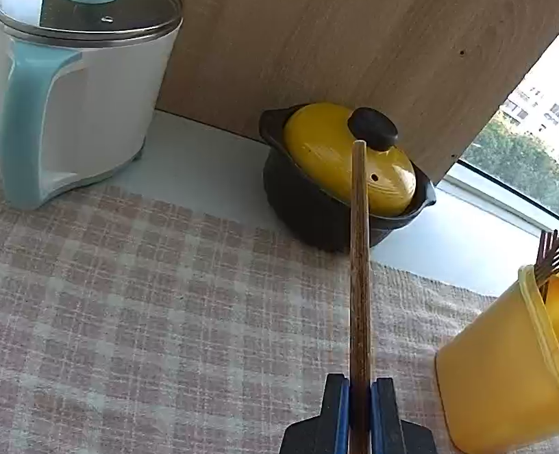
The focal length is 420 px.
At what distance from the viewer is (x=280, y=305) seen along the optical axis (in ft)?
1.16

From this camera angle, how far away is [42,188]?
0.29 m

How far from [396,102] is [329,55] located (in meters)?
0.10

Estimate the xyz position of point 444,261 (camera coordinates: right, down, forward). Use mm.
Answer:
(206, 41, 499)

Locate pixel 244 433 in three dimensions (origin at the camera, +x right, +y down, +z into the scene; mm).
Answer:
(-28, 141, 268)

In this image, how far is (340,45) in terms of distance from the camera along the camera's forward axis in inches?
16.54

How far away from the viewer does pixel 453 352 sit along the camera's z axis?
353 millimetres

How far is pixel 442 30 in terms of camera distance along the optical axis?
1.318ft

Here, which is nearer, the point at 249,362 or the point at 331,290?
the point at 249,362

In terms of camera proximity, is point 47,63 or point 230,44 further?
point 230,44

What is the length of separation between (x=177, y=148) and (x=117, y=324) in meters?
0.21

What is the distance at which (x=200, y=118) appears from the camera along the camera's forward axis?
0.48 m

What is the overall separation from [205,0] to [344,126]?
19.7 centimetres

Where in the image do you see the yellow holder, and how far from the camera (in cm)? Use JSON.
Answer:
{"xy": [512, 384], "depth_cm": 27.1}

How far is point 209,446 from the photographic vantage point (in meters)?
0.25

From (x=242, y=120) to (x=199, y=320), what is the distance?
10.03 inches

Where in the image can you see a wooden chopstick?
[358,287]

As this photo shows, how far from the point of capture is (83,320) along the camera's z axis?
0.28 meters

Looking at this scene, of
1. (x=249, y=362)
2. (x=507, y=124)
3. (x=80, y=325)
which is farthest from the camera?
(x=507, y=124)

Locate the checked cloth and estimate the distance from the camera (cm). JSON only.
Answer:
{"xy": [46, 295], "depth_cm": 27.5}
